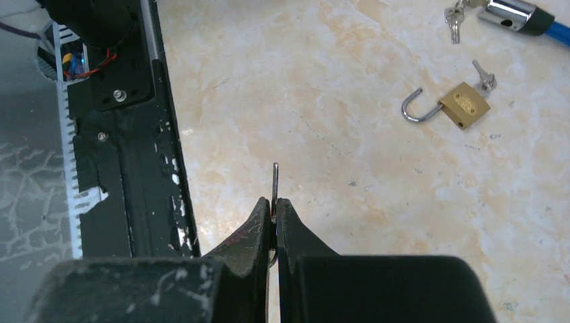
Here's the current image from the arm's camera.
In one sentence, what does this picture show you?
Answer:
It shows an open brass padlock with a key in it on a beige marbled surface, with more keys at the top, black machinery on the left and my dark gripper at the bottom.
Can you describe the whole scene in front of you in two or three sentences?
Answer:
I'm looking down at a pale, marbled beige surface, with my dark gripper at the bottom of the view. An open brass padlock with a key in it lies toward the upper right, and above it are more keys beside a silver, black and blue object. On the left is a black mechanical assembly with screws and some wires, over a grey area.
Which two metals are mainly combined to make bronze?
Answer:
Copper and tin.
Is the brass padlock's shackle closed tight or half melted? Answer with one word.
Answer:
Open.
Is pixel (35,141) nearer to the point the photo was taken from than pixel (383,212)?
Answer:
No
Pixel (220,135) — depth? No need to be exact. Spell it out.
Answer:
Thirty-one centimetres
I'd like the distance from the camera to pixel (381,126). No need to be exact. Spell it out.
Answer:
Twenty-nine centimetres
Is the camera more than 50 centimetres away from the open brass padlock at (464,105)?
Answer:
No
